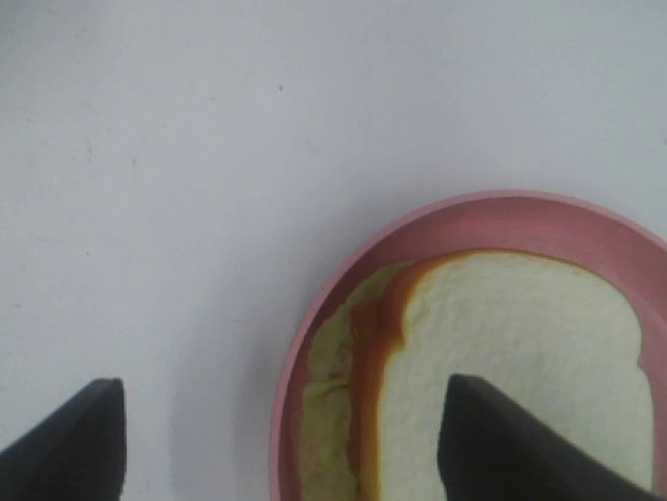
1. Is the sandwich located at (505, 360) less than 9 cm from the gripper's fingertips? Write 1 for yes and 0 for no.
0
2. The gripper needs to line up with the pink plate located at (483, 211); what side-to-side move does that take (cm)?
8.6 cm right
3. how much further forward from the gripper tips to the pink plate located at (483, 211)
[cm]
14.7 cm
